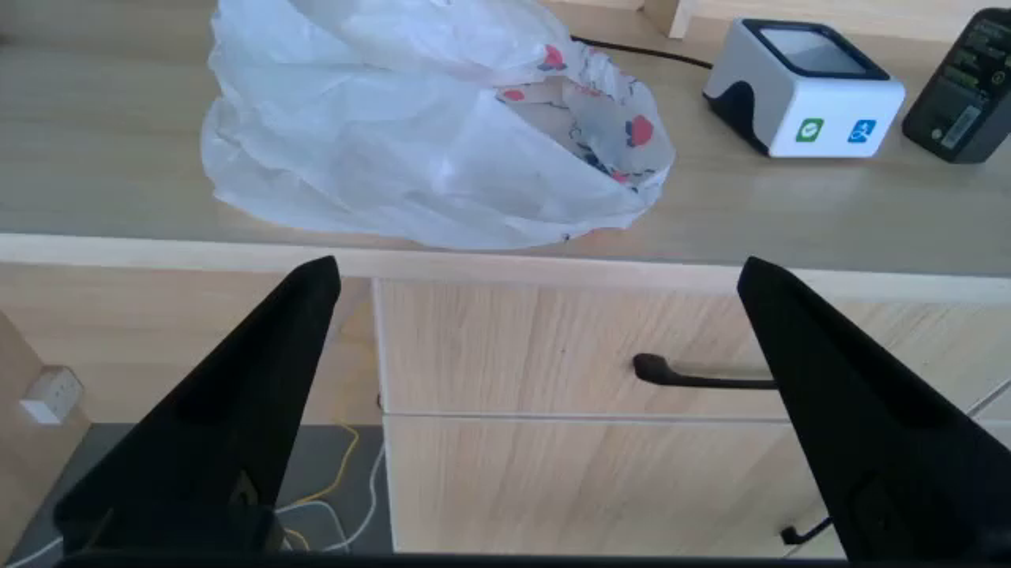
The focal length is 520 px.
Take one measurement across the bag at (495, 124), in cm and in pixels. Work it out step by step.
Physical size ≈ 29.0 cm
Edge pixels: (204, 124), (661, 124)
Size in the image = 661 - 204 = 457 px
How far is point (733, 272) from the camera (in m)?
0.29
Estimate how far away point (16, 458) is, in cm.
98.9
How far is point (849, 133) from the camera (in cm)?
39.0
